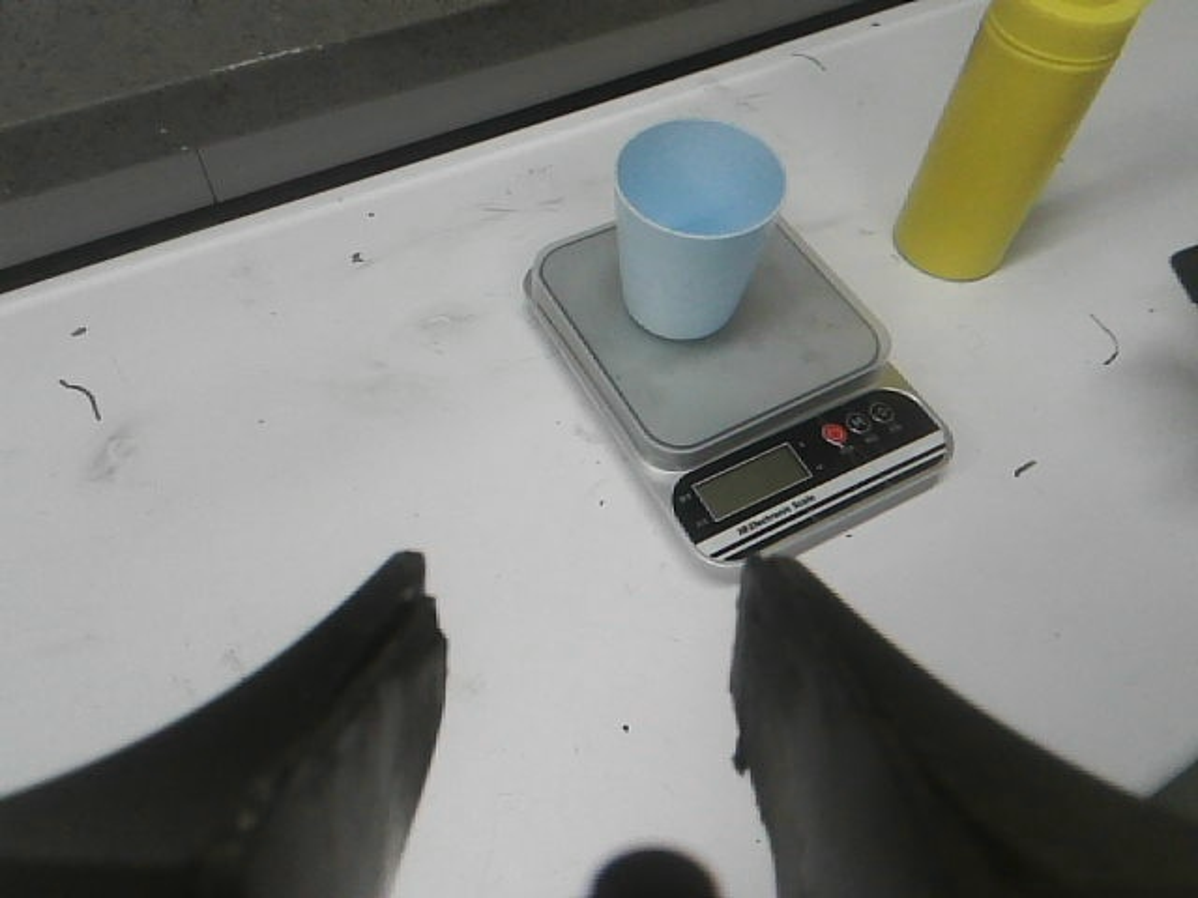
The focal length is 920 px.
Input: how wide would u say the cup is
Output: 6.6 centimeters
